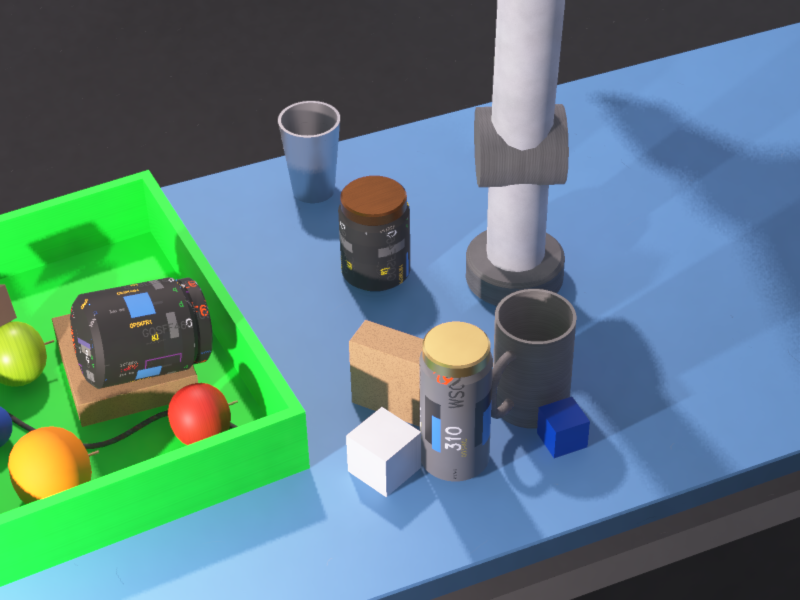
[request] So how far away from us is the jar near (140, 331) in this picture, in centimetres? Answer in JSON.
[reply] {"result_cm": 143}
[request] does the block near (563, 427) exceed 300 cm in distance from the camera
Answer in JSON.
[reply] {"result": false}
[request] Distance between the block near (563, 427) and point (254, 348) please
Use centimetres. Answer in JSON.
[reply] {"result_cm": 29}
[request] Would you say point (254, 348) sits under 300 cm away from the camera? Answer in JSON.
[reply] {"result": true}
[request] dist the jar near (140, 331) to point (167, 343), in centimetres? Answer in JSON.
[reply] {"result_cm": 3}
